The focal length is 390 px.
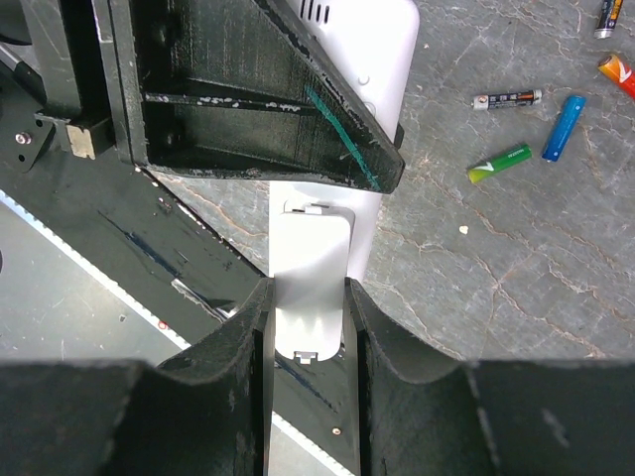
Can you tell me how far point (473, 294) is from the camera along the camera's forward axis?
1.054 ft

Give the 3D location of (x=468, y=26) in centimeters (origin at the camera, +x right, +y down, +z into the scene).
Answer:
(10.0, -13.9, 25.1)

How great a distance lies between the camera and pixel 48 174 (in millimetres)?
346

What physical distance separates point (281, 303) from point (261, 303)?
0.034m

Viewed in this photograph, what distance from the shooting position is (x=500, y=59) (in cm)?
25.6

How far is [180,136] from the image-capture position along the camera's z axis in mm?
124

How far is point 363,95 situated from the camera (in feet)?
0.388

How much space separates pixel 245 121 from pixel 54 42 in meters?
0.052

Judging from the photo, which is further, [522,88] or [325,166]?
[522,88]

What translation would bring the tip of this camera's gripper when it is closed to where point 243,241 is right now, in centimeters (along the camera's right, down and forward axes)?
(-6.1, -1.6, 19.1)

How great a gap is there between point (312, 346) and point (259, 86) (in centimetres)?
9.8

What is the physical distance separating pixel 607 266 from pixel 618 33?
0.533 feet

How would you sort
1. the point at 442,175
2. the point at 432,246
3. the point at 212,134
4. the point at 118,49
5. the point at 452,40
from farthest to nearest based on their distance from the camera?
1. the point at 432,246
2. the point at 442,175
3. the point at 452,40
4. the point at 212,134
5. the point at 118,49

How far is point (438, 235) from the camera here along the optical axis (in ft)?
1.010

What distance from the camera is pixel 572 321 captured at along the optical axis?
12.41 inches

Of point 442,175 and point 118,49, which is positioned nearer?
point 118,49

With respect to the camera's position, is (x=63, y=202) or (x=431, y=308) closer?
(x=431, y=308)

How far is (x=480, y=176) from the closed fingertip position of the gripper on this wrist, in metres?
0.186

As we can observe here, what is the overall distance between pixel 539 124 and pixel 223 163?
0.238m

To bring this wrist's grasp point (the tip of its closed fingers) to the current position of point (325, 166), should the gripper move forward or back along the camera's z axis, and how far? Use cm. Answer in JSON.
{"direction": "back", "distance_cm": 2.3}

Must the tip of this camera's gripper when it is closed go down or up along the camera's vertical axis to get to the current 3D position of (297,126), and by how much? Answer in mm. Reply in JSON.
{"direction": "up", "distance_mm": 53}

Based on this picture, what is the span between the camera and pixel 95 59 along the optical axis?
0.104 metres

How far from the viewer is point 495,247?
0.303 metres

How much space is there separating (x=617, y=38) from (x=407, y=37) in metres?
0.216

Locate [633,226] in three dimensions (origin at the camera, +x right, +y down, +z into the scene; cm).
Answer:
(23.2, -0.9, 28.0)

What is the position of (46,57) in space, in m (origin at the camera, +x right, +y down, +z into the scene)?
(-0.069, -0.047, 0.098)

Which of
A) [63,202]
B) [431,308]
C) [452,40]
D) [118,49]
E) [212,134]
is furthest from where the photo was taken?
[63,202]
